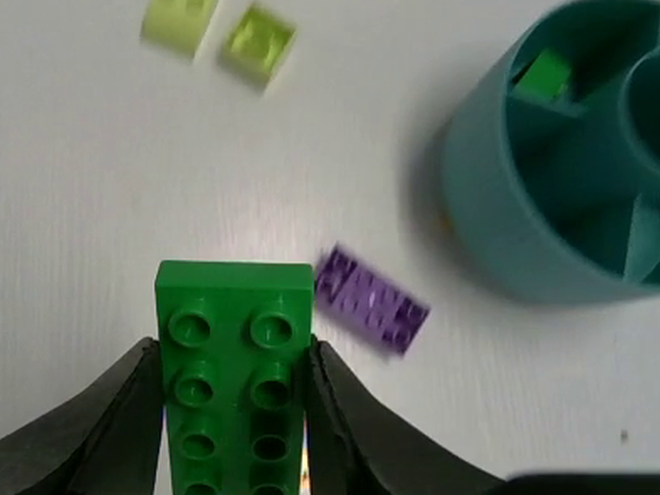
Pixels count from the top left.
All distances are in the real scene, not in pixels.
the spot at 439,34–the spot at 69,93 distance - 22.6 cm
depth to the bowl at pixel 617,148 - 30.1 cm
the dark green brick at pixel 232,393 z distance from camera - 14.4 cm
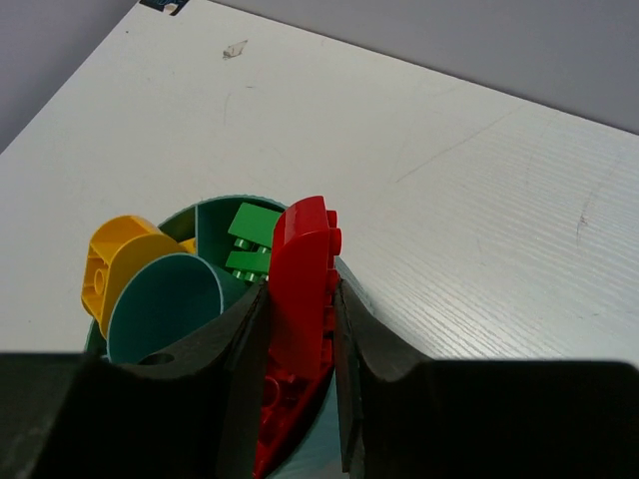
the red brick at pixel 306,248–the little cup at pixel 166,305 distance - 10.6 cm
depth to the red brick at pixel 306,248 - 12.5 cm
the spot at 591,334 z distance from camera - 20.7 cm
